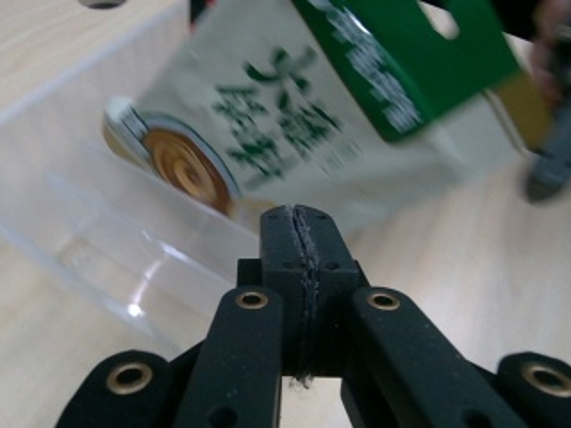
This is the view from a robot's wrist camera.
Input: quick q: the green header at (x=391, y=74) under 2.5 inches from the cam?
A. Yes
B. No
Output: B.
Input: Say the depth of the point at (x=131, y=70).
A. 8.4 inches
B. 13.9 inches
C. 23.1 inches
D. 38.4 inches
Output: A.
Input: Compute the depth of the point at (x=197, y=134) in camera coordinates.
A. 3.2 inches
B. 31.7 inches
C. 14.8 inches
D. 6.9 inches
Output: D.
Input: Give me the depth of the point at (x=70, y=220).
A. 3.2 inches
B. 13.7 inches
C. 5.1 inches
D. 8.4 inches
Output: D.
